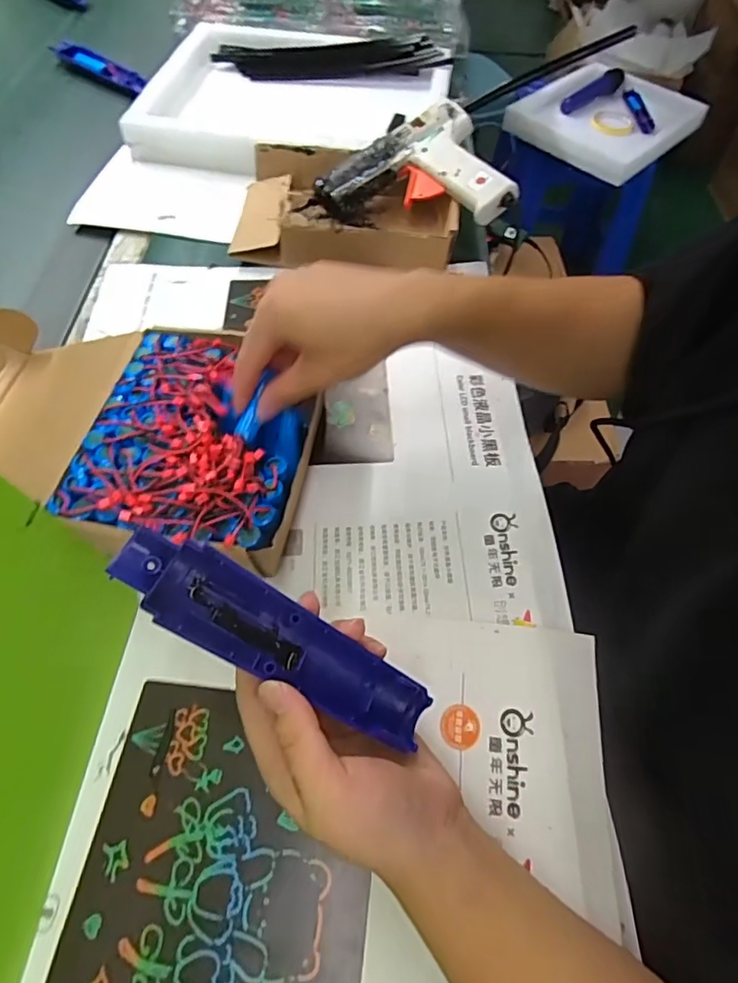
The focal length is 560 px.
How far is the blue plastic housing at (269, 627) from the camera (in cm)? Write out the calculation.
Edge pixels: (119, 552), (422, 716)
True size: about 16.9 cm
Size in pixels = sqrt((422 - 119)^2 + (716 - 552)^2) = 345 px
Depth = focal length * true size / size in pixels = 560 * 16.9 / 345 = 27.4 cm
